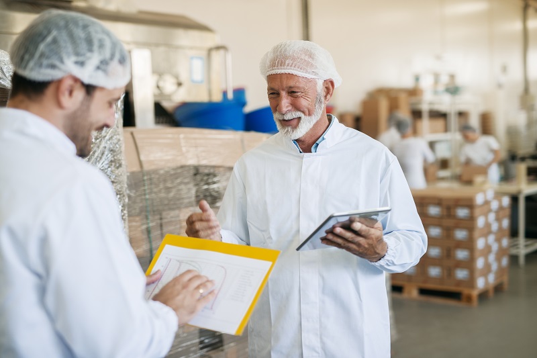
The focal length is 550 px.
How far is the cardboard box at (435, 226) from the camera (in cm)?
539.1
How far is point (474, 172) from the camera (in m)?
7.250
